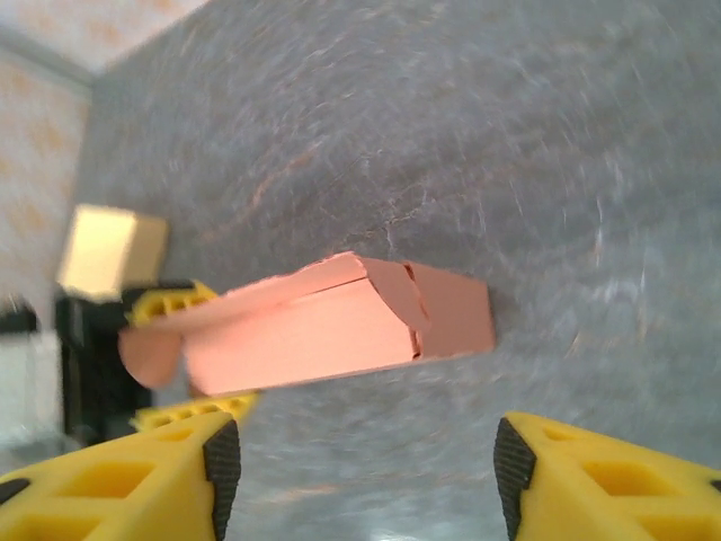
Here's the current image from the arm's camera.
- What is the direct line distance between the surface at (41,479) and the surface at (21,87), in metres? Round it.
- 0.87 m
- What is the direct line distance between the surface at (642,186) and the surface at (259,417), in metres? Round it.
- 0.32 m
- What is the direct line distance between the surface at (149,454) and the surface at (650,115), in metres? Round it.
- 0.28 m
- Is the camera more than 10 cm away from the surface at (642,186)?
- yes
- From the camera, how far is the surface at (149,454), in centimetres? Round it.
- 7 cm
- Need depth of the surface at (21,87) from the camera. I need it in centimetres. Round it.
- 70 cm
